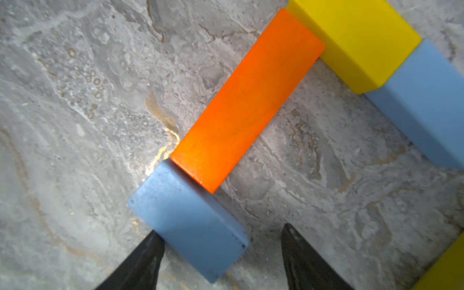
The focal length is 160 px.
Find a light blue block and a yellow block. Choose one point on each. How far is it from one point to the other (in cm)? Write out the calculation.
Light blue block: pixel (191, 220), depth ≈ 8.3 cm
Yellow block: pixel (359, 42), depth ≈ 7.8 cm
Difference across the image ≈ 11.6 cm
Depth difference = 8.3 − 7.8 = 0.5 cm
Straight-line distance = √(difference across the image² + depth difference²) = √(11.6² + 0.5²) = 11.6 cm
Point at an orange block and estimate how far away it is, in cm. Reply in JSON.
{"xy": [246, 100], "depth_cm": 8.0}
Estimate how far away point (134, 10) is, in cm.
9.0
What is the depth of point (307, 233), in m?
0.097
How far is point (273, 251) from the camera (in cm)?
9.8
